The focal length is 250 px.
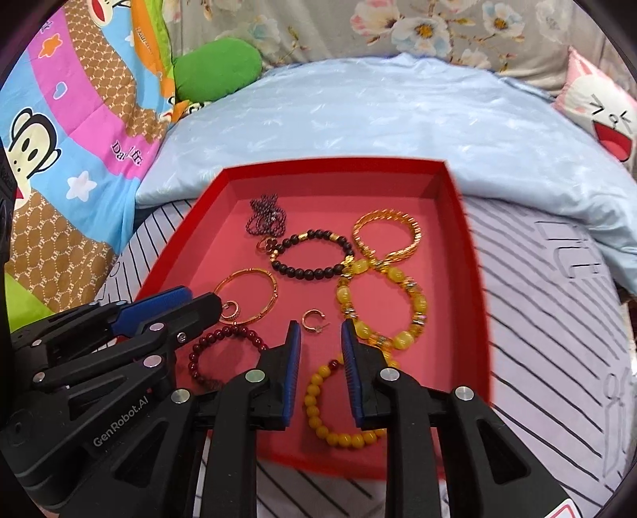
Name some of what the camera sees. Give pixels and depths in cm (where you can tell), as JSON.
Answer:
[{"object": "red tray", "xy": [475, 302], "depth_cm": 12.1}, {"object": "yellow bead bracelet", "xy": [339, 406]}, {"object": "large yellow stone bracelet", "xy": [380, 307]}]

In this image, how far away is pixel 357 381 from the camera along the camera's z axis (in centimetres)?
7.5

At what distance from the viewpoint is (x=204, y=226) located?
23.5cm

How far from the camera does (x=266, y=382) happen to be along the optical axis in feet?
0.24

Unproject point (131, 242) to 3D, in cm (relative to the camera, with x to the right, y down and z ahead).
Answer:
(-28.4, -3.9, 29.1)

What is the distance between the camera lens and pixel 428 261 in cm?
18.9

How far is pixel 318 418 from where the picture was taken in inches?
5.12

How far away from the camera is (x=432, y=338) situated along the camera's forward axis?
0.495 ft

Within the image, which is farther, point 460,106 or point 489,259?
point 460,106

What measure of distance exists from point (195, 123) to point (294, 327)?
0.61 metres

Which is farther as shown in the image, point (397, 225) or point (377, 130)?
point (377, 130)

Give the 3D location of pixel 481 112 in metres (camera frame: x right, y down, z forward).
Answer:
(0.295, -0.282, 0.309)

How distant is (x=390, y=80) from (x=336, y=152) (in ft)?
1.40

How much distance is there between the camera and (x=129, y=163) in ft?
1.13

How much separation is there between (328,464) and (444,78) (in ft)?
2.75

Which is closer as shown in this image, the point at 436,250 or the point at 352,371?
the point at 352,371

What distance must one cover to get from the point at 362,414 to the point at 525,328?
162mm

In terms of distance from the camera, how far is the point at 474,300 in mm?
123
